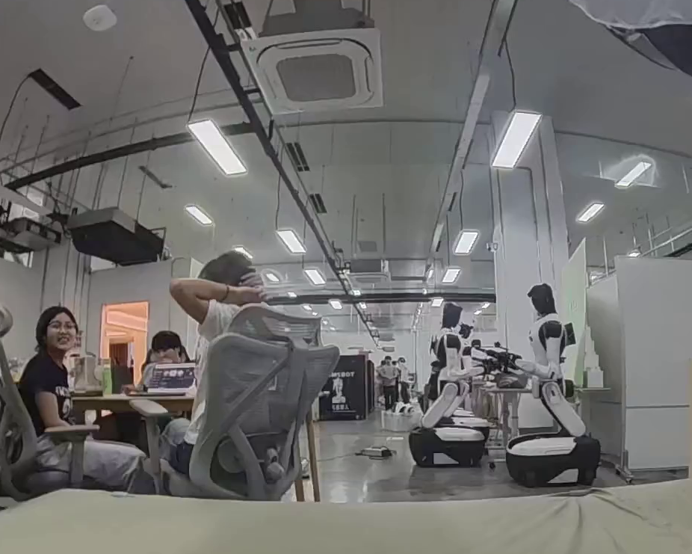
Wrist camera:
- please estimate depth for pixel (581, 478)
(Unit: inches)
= 97.6
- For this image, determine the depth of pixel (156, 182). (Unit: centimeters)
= 752.4
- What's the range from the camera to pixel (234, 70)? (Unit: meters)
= 3.726
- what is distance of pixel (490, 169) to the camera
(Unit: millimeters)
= 6769
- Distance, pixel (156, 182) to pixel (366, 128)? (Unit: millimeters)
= 3875
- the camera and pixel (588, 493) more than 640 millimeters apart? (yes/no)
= Yes.
